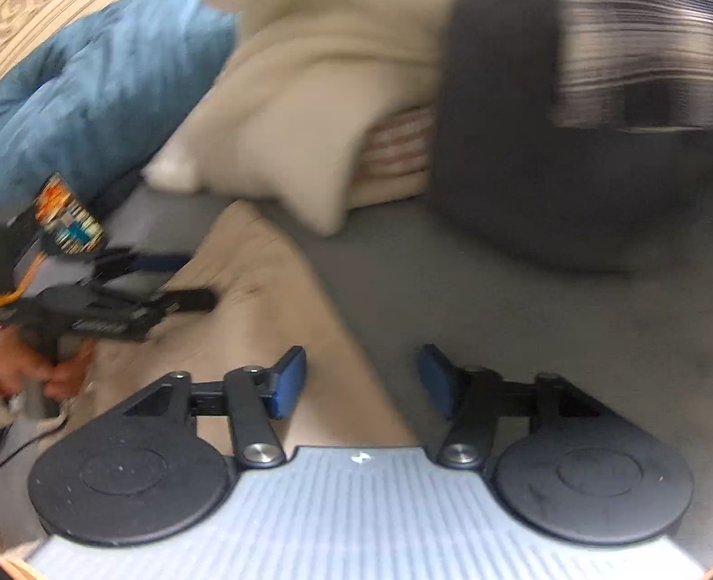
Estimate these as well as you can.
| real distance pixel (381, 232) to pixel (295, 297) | 6.6 cm |
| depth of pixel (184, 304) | 19.4 cm |
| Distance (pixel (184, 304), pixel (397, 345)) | 13.4 cm |
